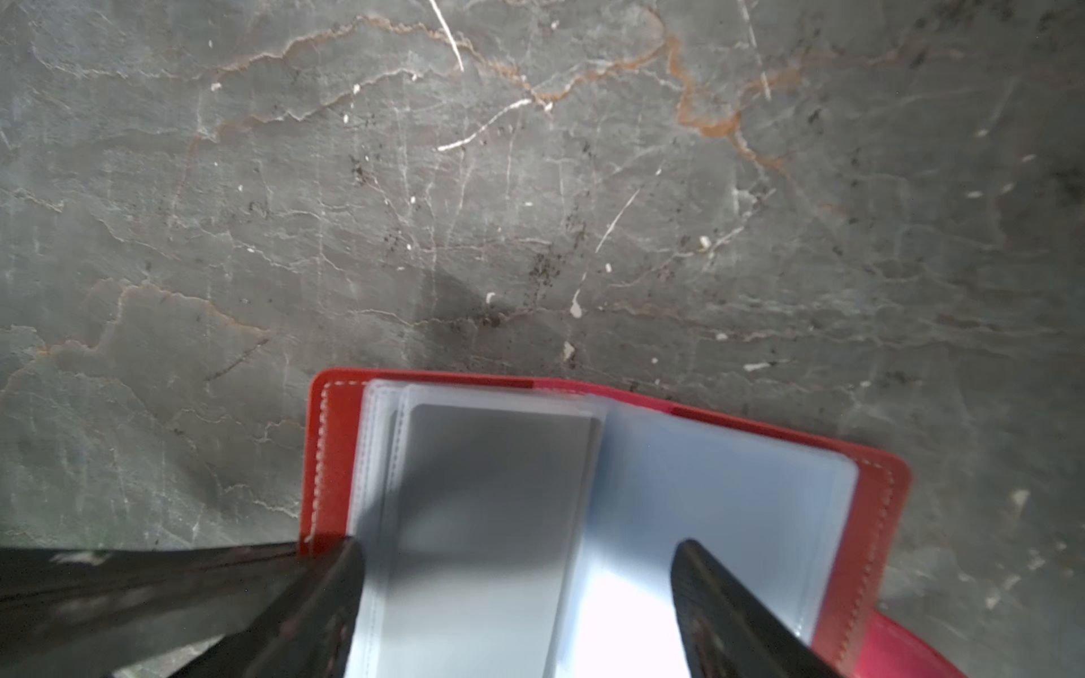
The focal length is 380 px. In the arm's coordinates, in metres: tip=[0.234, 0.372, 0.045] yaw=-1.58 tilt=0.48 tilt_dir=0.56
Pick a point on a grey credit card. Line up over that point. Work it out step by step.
Grey credit card: pixel (499, 499)
Where the gripper would land: (527, 532)
Offset right in the image ≈ -0.007 m
Offset up in the image ≈ 0.010 m
Image right, in the arm's axes = (cos(yaw), sin(yaw)) = (cos(-1.58), sin(-1.58)) = (-0.009, -1.000)
Image up, in the arm's axes = (-sin(yaw), cos(yaw)) = (1.000, -0.009)
Move = offset right · image right + offset up · image up = -0.007 · (-0.009, -1.000) + 0.010 · (1.000, -0.009) = (0.010, 0.007) m
New position = tip + move = (0.234, 0.372) + (0.010, 0.007) = (0.244, 0.379) m
Length of the move = √(0.010² + 0.007²) = 0.012 m
Lined up before the move (within 0.02 m)? 0.012 < 0.02, so yes
